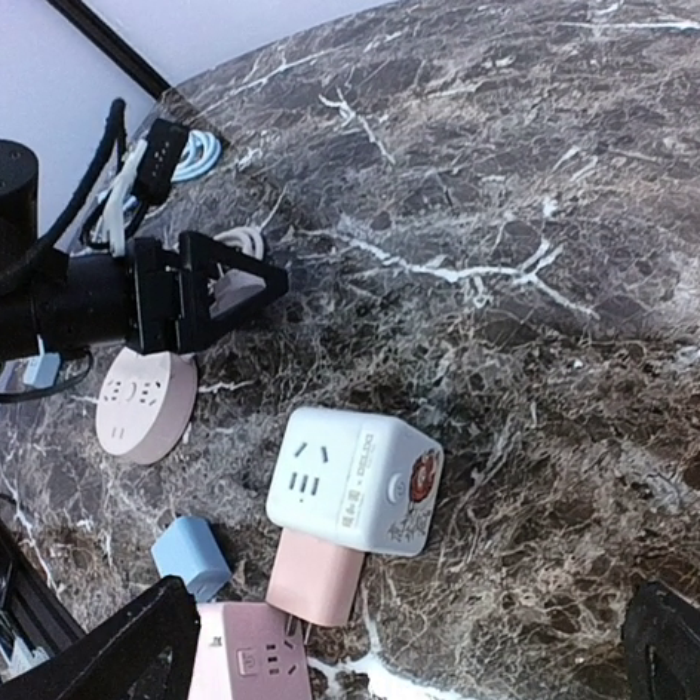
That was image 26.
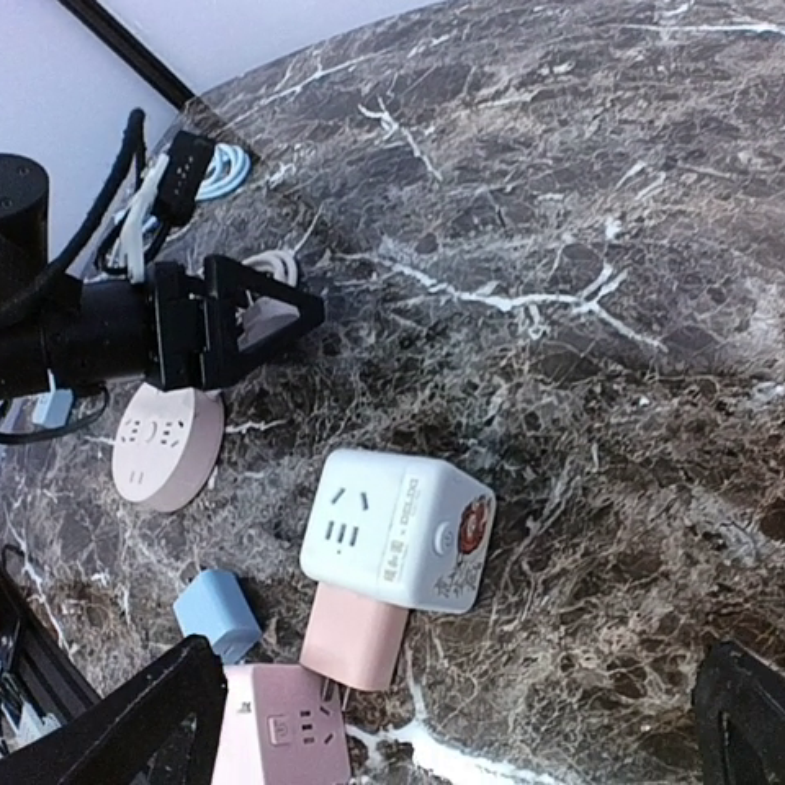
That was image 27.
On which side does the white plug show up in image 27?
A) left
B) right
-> A) left
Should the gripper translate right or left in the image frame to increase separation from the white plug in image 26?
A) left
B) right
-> B) right
